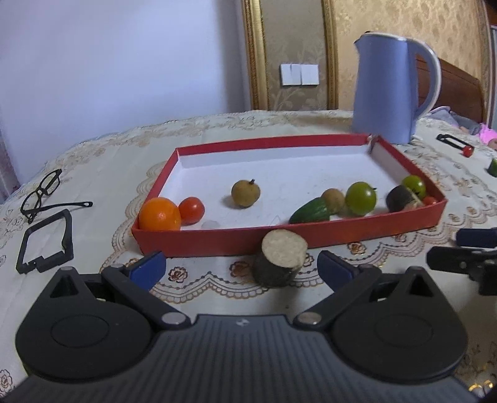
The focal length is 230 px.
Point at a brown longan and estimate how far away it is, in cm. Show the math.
Pixel: (245, 194)
Edge pixels: (230, 194), (260, 193)
Size in pixels = √((260 − 230)² + (194 − 193)²) = 30 px
Real size ≈ 3.0 cm
Depth = focal length × real size / size in pixels = 230 × 3.0 / 30 = 23.0 cm
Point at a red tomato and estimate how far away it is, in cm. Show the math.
Pixel: (192, 210)
Edge pixels: (189, 197), (194, 224)
Size in pixels = √((194 − 189)² + (224 − 197)²) = 27 px
Real size ≈ 2.7 cm
Depth = focal length × real size / size in pixels = 230 × 2.7 / 27 = 23.0 cm
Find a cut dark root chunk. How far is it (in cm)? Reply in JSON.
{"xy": [280, 262], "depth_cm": 14.6}
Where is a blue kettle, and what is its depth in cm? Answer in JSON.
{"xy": [391, 90], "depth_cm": 34.3}
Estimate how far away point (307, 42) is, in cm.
75.9
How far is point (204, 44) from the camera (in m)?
0.760
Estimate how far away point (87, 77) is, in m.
0.682
